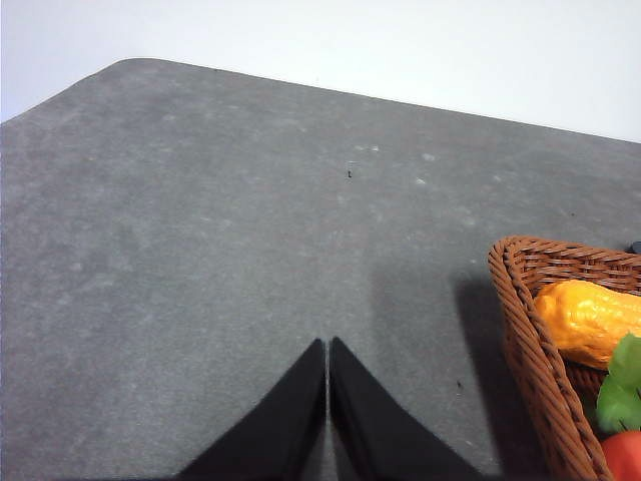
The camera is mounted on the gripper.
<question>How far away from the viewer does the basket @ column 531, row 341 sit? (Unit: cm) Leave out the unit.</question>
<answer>22.1</answer>
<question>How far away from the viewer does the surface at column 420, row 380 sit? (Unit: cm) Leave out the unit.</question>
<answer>27.4</answer>
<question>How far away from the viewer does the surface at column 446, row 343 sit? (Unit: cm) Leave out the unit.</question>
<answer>30.4</answer>
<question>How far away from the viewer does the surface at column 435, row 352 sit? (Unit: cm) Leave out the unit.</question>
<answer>29.5</answer>
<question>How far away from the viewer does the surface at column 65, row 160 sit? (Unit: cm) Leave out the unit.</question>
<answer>41.7</answer>
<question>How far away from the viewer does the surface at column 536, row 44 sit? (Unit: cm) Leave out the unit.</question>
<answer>67.4</answer>
